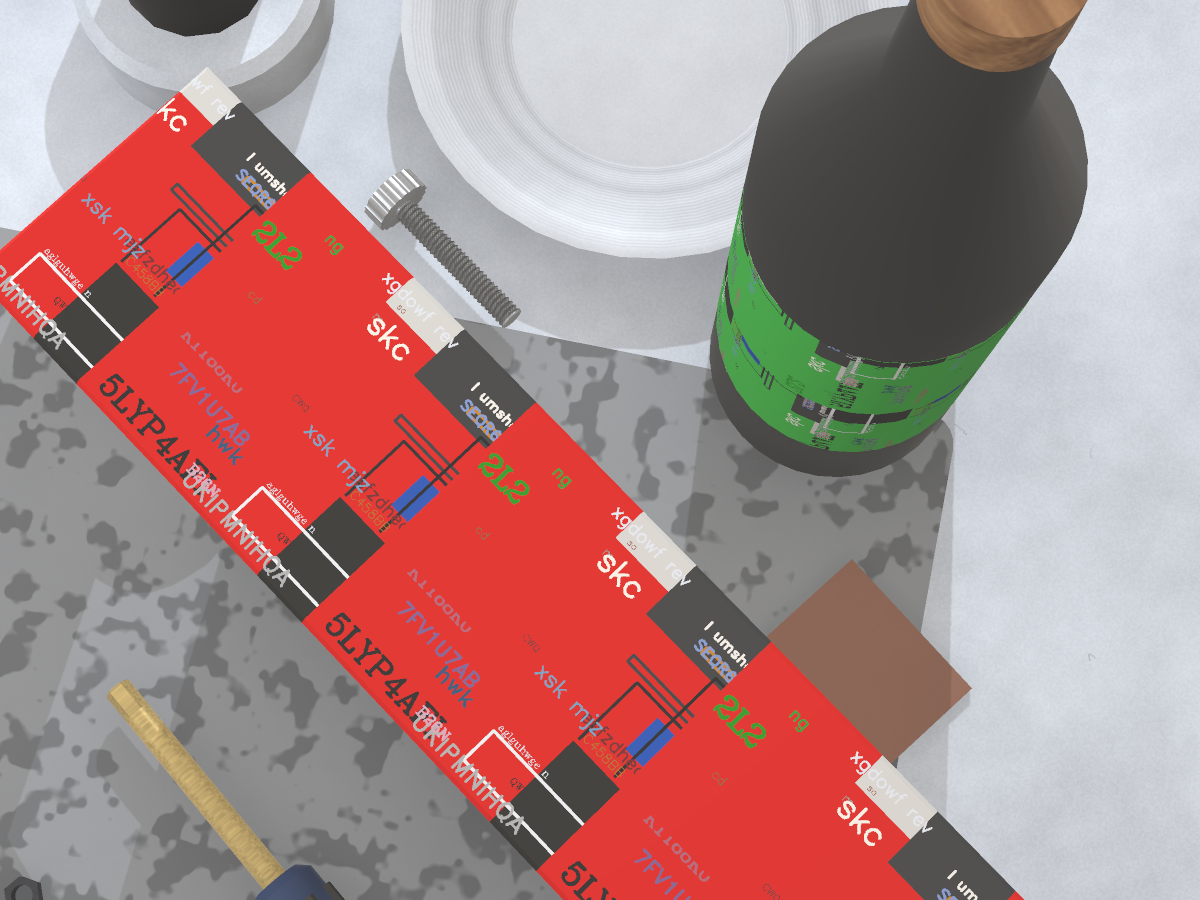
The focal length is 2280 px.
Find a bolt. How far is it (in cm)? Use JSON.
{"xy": [406, 211], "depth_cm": 69.3}
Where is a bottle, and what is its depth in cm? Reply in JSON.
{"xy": [894, 225], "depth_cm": 48.3}
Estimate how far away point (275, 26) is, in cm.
68.1
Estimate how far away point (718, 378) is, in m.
0.680
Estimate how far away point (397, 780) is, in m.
0.672
